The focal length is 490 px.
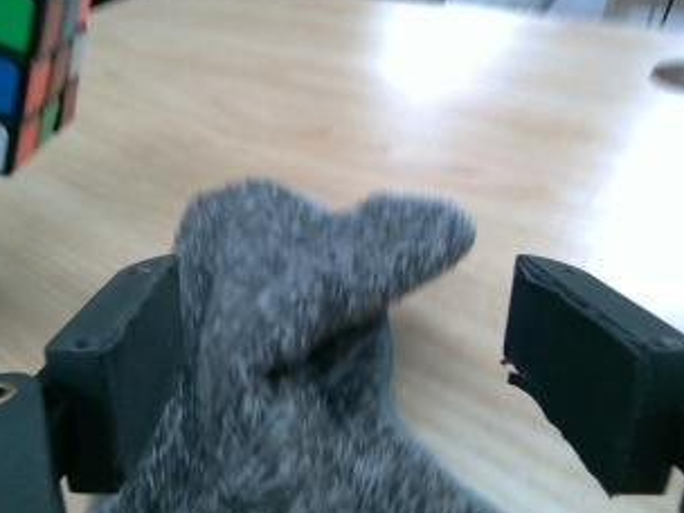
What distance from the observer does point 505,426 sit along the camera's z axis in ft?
0.521

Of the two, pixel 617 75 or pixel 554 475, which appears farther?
pixel 617 75

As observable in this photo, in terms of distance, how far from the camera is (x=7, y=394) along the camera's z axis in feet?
0.190

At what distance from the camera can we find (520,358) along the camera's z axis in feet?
0.310

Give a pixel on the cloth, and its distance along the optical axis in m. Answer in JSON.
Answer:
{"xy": [302, 358], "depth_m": 0.136}

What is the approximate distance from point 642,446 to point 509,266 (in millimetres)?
144

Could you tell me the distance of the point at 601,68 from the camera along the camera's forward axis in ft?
1.118

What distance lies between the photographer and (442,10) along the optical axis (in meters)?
0.443

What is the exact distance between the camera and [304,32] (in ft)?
1.378

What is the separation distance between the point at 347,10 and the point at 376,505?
44.9 cm

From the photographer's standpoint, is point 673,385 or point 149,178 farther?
point 149,178

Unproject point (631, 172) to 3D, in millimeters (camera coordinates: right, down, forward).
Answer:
(143, -42, 254)

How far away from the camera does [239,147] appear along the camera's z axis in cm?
28.8

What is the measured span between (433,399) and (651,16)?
59.88 inches

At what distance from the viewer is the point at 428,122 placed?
0.299m

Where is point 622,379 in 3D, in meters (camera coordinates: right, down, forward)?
(0.039, 0.017, 0.070)

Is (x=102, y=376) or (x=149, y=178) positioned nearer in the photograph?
(x=102, y=376)

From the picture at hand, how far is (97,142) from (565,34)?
352 millimetres
